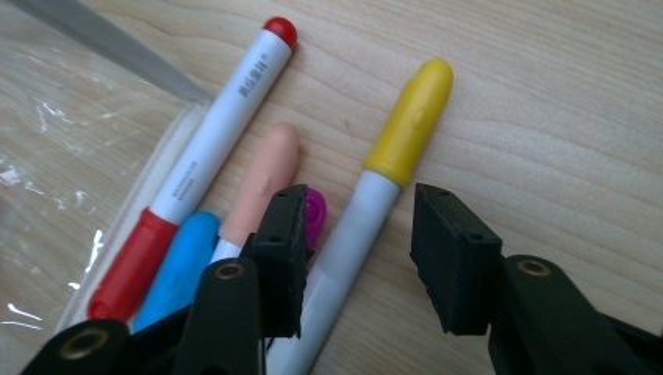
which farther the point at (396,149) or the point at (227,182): point at (227,182)
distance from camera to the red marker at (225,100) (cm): 12.8
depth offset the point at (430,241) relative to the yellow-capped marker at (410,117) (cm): -3.1
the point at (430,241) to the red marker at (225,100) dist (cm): 9.0
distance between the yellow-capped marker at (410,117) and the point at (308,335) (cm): 7.9
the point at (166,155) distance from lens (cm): 13.7
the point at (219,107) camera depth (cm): 12.8
